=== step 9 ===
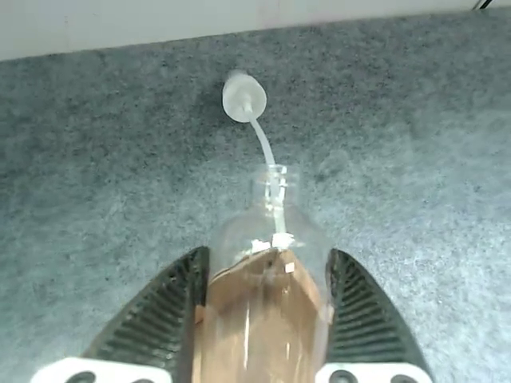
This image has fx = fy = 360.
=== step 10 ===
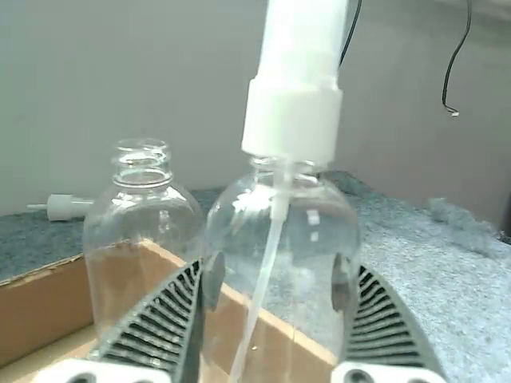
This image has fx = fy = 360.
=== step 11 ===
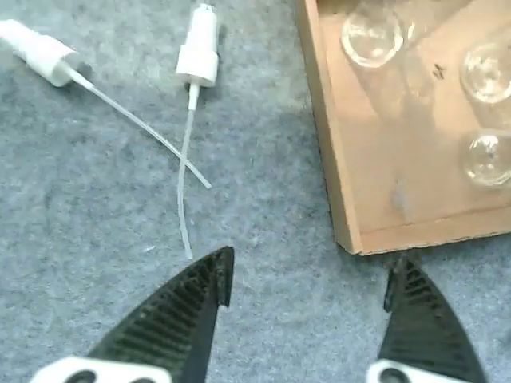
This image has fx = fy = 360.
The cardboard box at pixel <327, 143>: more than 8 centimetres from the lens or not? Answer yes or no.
Yes.
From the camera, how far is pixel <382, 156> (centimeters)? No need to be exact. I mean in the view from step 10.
54
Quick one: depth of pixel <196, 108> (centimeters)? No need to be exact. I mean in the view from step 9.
22
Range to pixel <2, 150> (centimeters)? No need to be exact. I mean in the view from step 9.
19
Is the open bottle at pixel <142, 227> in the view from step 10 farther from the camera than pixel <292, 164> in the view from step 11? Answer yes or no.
No.
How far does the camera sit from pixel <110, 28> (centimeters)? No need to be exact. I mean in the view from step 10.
31
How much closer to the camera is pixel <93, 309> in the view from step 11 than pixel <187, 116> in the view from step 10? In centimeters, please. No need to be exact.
15
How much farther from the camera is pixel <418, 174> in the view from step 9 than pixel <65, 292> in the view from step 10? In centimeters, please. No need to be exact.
4
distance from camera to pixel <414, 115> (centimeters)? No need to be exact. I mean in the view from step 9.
23
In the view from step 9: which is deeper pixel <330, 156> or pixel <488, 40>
pixel <488, 40>
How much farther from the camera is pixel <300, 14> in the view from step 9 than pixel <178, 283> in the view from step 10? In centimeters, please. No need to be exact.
15
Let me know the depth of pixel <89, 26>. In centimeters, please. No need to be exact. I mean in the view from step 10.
30
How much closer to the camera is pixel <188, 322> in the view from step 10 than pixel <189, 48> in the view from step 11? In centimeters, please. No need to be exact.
11
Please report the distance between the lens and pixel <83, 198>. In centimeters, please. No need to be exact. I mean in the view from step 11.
22
